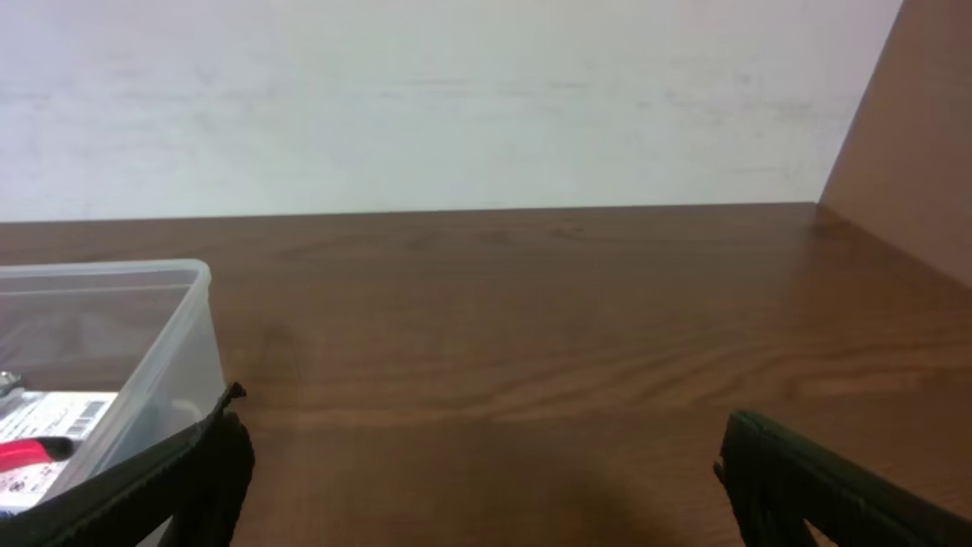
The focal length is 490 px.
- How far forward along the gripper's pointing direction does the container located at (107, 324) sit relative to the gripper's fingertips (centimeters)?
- 19.7 cm
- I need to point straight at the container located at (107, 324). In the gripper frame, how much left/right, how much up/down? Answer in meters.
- left 0.242 m and down 0.090 m
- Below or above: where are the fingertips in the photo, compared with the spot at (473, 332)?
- below
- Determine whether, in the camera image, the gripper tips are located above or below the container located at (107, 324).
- below
